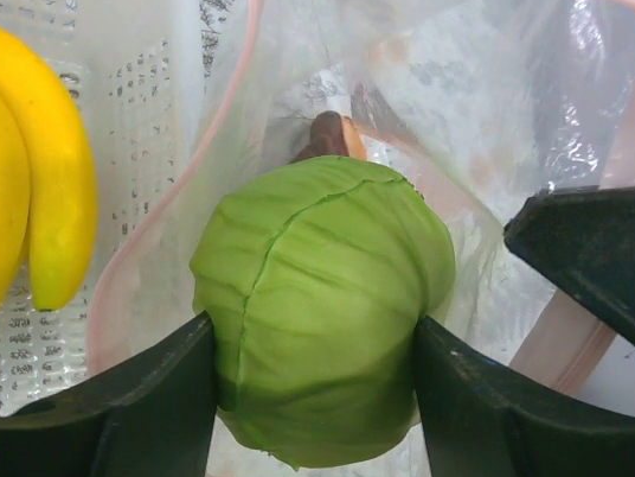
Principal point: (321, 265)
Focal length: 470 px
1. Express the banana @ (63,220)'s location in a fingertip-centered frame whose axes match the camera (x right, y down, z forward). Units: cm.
[-13.2, -4.1, 8.8]
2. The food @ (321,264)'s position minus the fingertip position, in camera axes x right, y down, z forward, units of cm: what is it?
[0.1, -1.8, -2.9]
